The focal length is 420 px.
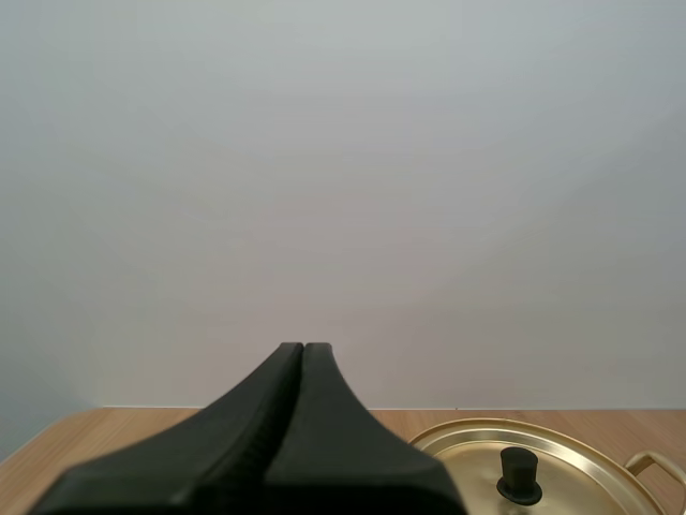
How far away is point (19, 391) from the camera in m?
0.50

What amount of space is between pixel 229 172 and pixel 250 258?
9.3 centimetres

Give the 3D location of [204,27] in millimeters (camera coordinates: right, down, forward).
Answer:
(-139, -216, 400)

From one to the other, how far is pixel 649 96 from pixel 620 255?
167 millimetres

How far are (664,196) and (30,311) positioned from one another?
2.340 ft

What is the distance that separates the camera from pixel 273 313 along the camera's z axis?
471mm

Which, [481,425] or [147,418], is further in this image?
[147,418]

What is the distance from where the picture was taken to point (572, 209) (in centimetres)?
44.6

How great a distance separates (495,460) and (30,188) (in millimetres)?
509

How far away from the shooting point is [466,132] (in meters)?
0.42

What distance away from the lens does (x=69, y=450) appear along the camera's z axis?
17.05 inches

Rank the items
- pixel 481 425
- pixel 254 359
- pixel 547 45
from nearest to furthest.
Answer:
pixel 481 425
pixel 547 45
pixel 254 359

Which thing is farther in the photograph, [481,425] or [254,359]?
[254,359]

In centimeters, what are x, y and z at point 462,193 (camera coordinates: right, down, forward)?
(12.0, -6.1, 44.0)

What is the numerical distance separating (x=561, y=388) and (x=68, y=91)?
629 millimetres

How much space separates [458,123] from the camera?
0.42 meters

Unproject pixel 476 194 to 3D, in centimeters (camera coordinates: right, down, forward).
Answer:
(13.5, -5.9, 44.0)

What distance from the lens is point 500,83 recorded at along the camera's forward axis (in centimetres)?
41.5

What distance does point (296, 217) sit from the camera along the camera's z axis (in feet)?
1.46

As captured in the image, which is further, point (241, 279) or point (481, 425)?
point (241, 279)

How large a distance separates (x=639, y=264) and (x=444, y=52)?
0.32 m

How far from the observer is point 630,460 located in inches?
15.94

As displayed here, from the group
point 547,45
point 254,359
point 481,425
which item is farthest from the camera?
point 254,359
